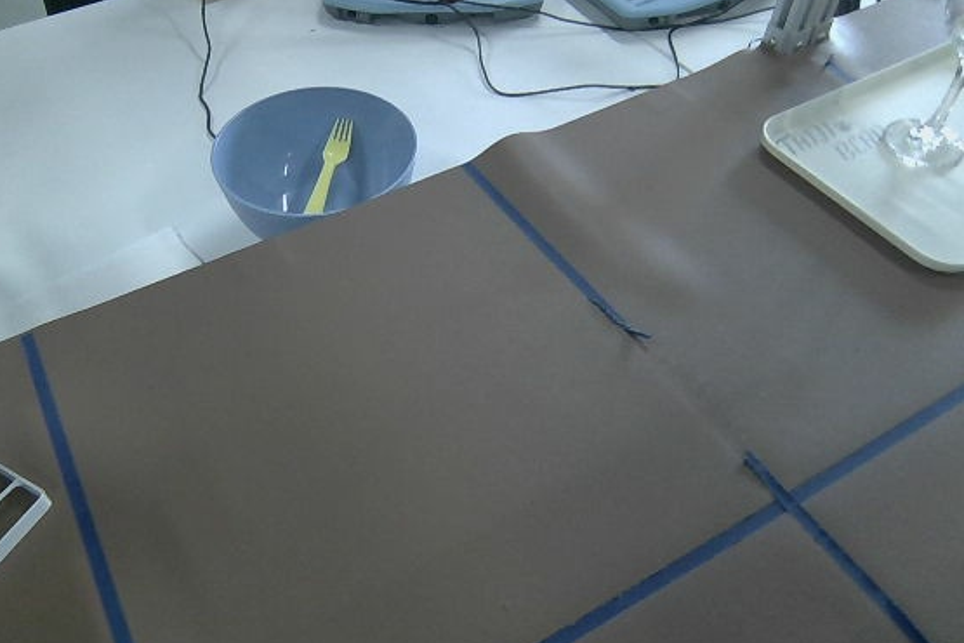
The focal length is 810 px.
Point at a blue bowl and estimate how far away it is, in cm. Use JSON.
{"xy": [266, 153], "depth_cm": 80.6}
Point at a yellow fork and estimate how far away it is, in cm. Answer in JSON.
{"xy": [336, 148], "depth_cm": 82.5}
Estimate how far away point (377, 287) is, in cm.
63.9
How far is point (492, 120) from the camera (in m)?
0.934
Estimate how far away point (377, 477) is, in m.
0.535
